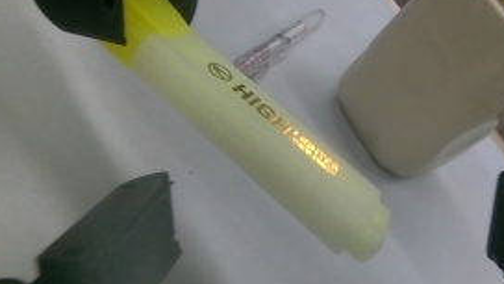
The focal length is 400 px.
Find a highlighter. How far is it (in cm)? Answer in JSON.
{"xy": [314, 182], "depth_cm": 10.3}
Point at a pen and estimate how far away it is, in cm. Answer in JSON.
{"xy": [254, 62], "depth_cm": 22.6}
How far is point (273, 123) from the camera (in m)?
0.107
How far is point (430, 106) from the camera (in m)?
0.218
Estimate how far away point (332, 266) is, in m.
0.187
